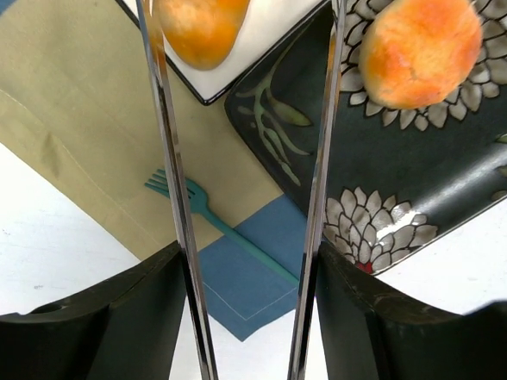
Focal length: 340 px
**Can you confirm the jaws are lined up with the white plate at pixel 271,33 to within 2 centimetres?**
No.

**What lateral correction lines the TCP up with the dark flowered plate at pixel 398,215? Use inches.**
Right: 4.5 inches.

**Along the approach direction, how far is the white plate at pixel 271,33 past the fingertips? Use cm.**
Approx. 12.2 centimetres.

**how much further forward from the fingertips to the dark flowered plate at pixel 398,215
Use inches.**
Approx. 3.4 inches.

